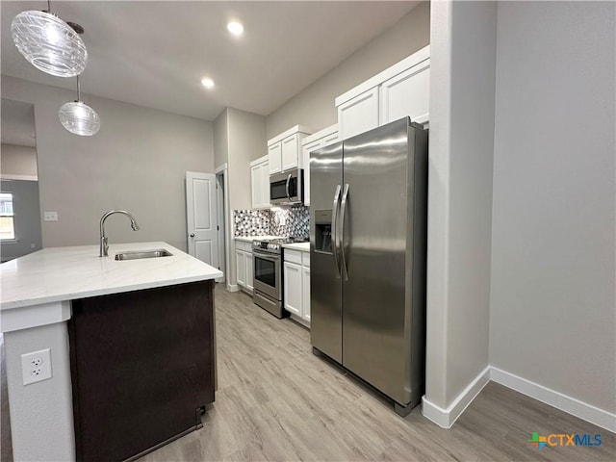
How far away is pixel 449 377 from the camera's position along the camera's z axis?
154 centimetres

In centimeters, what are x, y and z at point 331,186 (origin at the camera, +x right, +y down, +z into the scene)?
(19, -36, 204)

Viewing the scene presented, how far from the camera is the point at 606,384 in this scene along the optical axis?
4.91ft

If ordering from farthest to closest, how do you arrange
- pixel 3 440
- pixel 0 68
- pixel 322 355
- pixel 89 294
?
pixel 0 68, pixel 322 355, pixel 3 440, pixel 89 294

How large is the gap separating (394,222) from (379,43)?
7.53 feet

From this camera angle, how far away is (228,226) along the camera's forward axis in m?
4.61

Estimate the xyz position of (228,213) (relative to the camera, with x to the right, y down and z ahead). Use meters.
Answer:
(-1.42, -0.32, 4.56)

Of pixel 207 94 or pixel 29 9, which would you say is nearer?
pixel 29 9

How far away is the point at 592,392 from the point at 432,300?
111 cm

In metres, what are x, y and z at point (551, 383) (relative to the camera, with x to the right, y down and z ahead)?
(1.62, 1.02, 1.71)

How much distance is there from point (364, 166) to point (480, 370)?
1.73 m

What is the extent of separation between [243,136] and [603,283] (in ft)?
15.6

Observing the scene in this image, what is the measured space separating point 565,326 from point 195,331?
2311 mm

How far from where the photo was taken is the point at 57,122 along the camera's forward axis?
3791mm

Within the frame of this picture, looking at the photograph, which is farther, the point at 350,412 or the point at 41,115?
the point at 41,115

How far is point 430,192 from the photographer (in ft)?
5.05

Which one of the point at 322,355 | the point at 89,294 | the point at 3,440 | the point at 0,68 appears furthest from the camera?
the point at 0,68

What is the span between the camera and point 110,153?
13.9 feet

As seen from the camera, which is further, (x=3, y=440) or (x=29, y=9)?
(x=29, y=9)

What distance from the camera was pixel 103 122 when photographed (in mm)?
4133

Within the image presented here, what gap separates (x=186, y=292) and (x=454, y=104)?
1.88 m

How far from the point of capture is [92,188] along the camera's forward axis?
411 centimetres

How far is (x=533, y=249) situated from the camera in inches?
68.8
